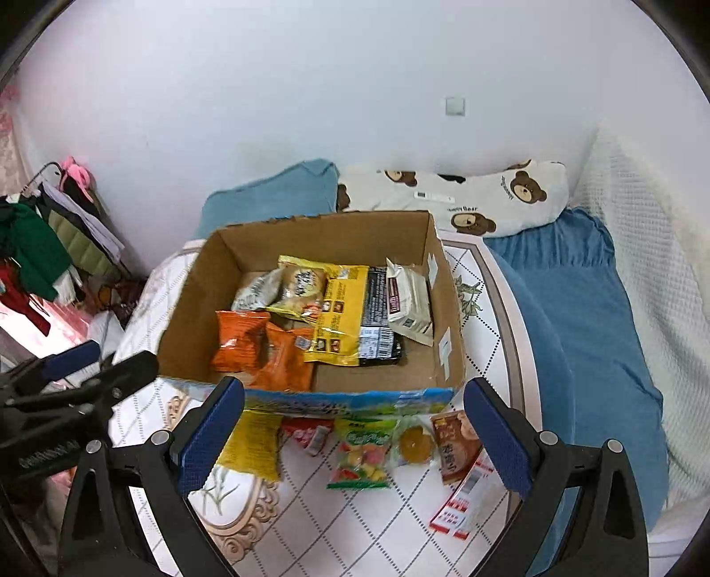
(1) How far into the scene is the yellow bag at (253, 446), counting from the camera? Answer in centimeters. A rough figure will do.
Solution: Approximately 29 cm.
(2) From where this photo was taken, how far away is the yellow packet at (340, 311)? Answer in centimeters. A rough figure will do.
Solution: Approximately 35 cm.
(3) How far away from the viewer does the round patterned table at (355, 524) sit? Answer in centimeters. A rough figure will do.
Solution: Approximately 23 cm.
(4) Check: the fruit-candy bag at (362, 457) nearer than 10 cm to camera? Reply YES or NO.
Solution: NO.
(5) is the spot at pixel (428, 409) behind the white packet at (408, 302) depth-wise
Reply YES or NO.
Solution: NO.
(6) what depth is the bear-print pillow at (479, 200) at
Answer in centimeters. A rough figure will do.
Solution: Approximately 92 cm.
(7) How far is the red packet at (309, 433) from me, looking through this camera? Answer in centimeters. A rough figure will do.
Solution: Approximately 30 cm.
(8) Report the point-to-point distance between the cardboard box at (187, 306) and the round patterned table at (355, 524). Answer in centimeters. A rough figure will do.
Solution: Approximately 34 cm.
